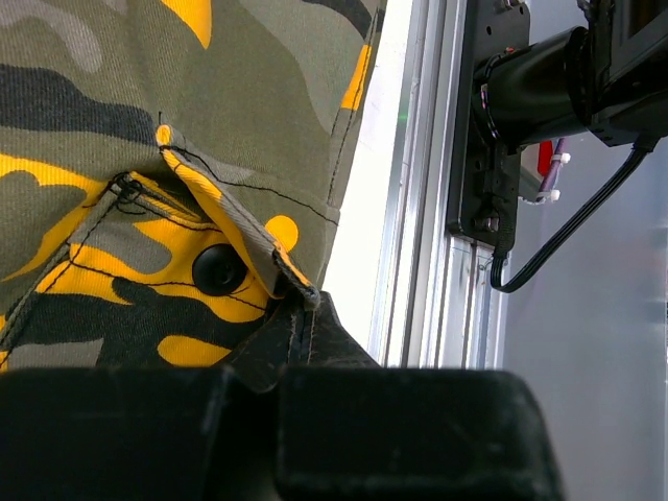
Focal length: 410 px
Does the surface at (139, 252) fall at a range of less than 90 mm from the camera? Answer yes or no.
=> no
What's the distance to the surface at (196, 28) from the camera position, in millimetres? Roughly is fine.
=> about 131 mm
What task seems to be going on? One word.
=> Grasping
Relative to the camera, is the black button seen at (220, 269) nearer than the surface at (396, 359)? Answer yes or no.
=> yes
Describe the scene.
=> A camouflage-patterned fabric item in green, black, grey and yellow-orange fills the left side, with a flap and a round black button or snap near the black gripper at the bottom. To the right are a white surface edge, a silver metal rail, and a black mechanical part with a cable. A plain grey surface lies beyond.
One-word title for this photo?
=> Camouflage
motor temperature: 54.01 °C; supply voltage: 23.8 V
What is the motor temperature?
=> 54.01 °C
